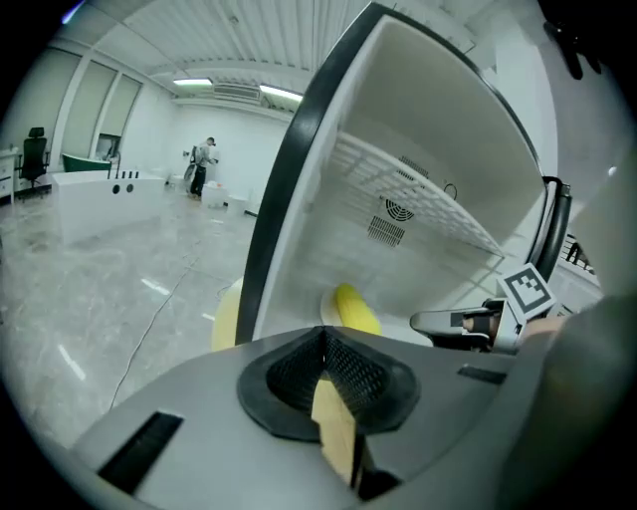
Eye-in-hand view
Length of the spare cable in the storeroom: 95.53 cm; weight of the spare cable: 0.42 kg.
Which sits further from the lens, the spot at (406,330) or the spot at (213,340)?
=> Probably the spot at (406,330).
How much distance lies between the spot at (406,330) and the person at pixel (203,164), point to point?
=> 444.0 cm
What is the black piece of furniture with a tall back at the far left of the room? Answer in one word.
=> Chair
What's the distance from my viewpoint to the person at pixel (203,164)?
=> Its depth is about 269.4 cm.
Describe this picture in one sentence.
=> A wrist or hand-held gripper camera looks into an open white compartment with a yellow item inside, in a bright room with a shiny floor and a person standing in the background.
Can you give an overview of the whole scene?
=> A fisheye view from a gripper shows a white compartment with a dark rim, a white rack and vents, and a yellow item inside it. To the right of the yellow item is a device with a black-and-white square marker. Behind it is a bright room with white walls, a glossy grey floor, window blinds, a black office chair and a standing person.
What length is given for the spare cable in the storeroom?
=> 95.53 cm
